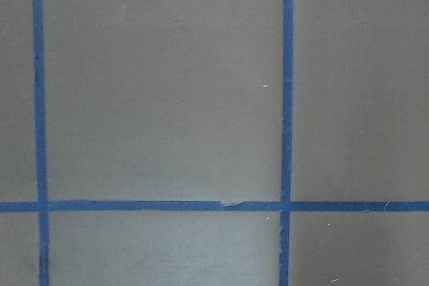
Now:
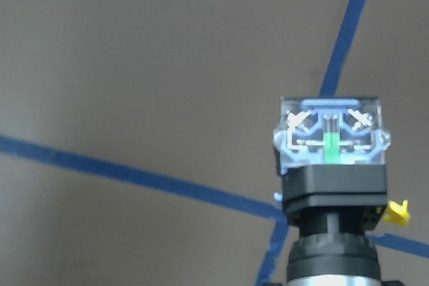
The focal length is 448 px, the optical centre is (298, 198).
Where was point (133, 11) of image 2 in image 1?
[410, 115]
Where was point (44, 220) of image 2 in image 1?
[387, 246]
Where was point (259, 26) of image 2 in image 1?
out of view
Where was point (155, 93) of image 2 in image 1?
out of view
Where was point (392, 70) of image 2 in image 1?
out of view
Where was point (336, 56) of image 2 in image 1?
out of view
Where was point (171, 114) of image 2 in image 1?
out of view
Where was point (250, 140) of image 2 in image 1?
out of view
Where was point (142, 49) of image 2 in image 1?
[419, 133]
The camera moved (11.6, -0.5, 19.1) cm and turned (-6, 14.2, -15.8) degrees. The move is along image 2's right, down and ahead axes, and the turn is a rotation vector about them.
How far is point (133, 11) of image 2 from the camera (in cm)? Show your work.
In image 1: (410, 115)
Lens distortion: small
Without the rotation = (410, 115) rotated by (6, -14.2, 15.8) degrees = (323, 88)
Disparity in x = 323 - 133 = 190 px
Pixels from centre = 323 - 298 = 25 px
Depth = (focal length * move right - pixels from centre * move ahead) / disparity = (448 * 11.6 - 25 * 19.1) / 190 = (5196.8 - 477.5) / 190 = 4719.3 / 190 = 24.8 cm
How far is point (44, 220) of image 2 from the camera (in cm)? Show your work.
In image 1: (387, 246)
Lens distortion: small
Without the rotation = (387, 246) rotated by (6, -14.2, 15.8) degrees = (266, 206)
Disparity in x = 266 - 44 = 222 px
Pixels from centre = 266 - 298 = -32 px
Depth = (focal length * move right - pixels from centre * move ahead) / disparity = (448 * 11.6 - (-32) * 19.1) / 222 = (5196.8 - (-611.2)) / 222 = 5808 / 222 = 26.2 cm
